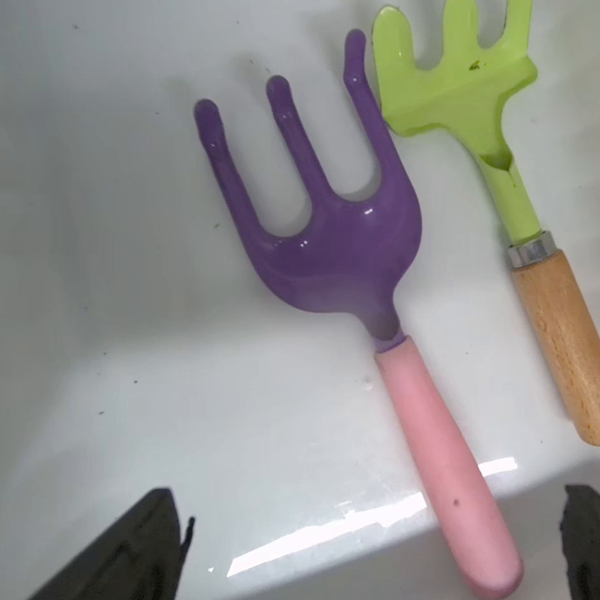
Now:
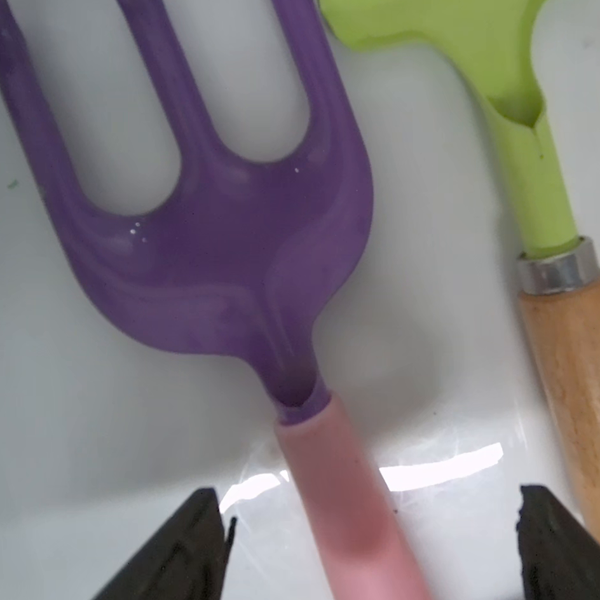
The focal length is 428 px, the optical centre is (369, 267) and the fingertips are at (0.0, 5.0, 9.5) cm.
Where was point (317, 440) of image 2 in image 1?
[400, 360]
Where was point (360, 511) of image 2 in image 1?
[429, 403]
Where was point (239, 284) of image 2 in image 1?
[348, 272]
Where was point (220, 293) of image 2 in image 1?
[338, 278]
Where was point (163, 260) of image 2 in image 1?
[305, 261]
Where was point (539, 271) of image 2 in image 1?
[521, 252]
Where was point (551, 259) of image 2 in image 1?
[527, 243]
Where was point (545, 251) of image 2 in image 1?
[523, 240]
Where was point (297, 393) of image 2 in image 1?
[387, 333]
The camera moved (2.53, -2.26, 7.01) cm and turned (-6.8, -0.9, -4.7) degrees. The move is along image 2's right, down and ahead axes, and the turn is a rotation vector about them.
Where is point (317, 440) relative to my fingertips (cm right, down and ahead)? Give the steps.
In image 1: (400, 360)
Lens distortion: small
Without the rotation = (400, 360) rotated by (6.8, 0.9, 4.7) degrees = (401, 310)
Shift in y = 310 − 440 = -130 px
Pixels from centre = 310 − 267 = 43 px
Depth = (focal length × move down − pixels from centre × move ahead) ÷ shift = (428 × (-2.26) − 43 × 7.01) ÷ (-130) = (-967.28 − 301.43) ÷ (-130) = -1268.71 ÷ (-130) = 9.8 cm
Right of the camera ≈ -1.2 cm
Down from the camera ≈ 3.7 cm
From the fingertips = (right, down, depth) − fingertips = (-1.2, 3.7, 9.8) − (0.0, 5.0, 9.5) = (-1.2, -1.3, 0.3) cm
Would closing now pinch that exact spot? maybe
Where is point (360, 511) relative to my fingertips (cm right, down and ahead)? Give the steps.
In image 1: (429, 403)
Lens distortion: small
Without the rotation = (429, 403) rotated by (6.8, 0.9, 4.7) degrees = (425, 354)
Shift in y = 354 − 511 = -157 px
Pixels from centre = 354 − 267 = 87 px
Depth = (focal length × move down − pixels from centre × move ahead) ÷ shift = (428 × (-2.26) − 87 × 7.01) ÷ (-157) = (-967.28 − 609.87) ÷ (-157) = -1577.15 ÷ (-157) = 10.0 cm
Right of the camera ≈ -0.2 cm
Down from the camera ≈ 5.3 cm
From the fingertips = (right, down, depth) − fingertips = (-0.2, 5.3, 10.0) − (0.0, 5.0, 9.5) = (-0.2, 0.3, 0.5) cm
Would closing now pinch that exact spot? yes
